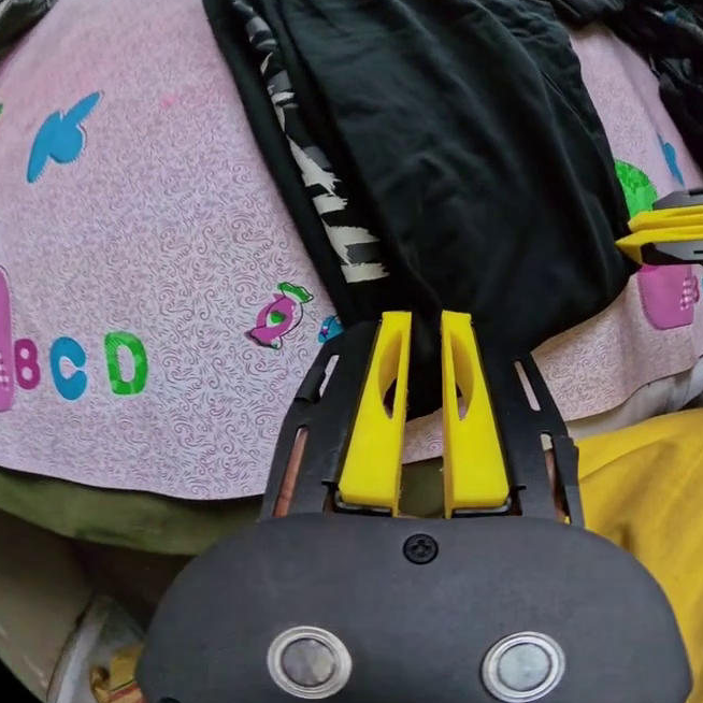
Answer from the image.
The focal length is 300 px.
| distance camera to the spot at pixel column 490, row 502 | 60mm |
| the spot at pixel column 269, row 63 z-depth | 134mm |
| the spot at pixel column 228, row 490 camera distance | 157mm |
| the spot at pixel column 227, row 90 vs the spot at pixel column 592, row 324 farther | The spot at pixel column 592, row 324 |
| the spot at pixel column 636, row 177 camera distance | 177mm |
